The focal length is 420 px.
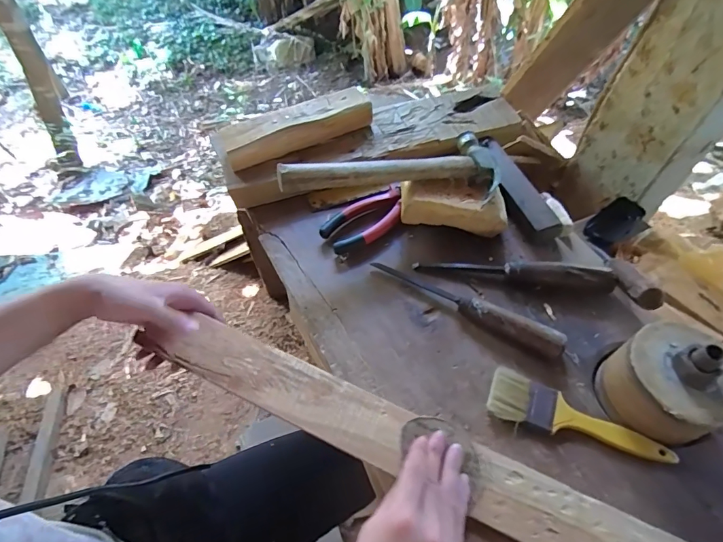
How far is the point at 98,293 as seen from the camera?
44.9cm

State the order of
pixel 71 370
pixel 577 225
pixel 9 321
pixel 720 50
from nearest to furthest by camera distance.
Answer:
pixel 9 321 < pixel 720 50 < pixel 577 225 < pixel 71 370

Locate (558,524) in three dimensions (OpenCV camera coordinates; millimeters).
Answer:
(176, 226, 375)

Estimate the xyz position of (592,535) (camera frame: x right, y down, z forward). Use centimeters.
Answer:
(20.3, 23.2, 36.9)

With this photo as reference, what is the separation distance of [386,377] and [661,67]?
23.28 inches

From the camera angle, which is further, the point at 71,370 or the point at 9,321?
the point at 71,370

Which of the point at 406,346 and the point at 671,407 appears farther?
the point at 406,346

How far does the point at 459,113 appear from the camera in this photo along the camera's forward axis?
0.664 meters

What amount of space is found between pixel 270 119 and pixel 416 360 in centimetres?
38.5

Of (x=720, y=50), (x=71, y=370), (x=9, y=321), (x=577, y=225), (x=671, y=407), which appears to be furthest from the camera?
(x=71, y=370)

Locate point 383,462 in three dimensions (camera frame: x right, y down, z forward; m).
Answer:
(0.021, 0.183, 0.405)

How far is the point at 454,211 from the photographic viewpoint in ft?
1.750

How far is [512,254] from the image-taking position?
1.849 ft

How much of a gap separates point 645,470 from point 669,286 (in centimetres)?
31.3

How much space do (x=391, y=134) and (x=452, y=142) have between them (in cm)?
9.1

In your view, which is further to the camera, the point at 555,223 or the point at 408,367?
the point at 555,223

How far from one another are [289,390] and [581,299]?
0.357 meters

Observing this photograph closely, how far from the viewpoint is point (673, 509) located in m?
0.385

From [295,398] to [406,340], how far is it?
138 mm

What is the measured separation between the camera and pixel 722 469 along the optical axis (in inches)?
15.96

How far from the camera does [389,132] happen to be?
641mm

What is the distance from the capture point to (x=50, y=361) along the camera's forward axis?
4.478 ft

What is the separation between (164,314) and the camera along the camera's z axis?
44.4 centimetres
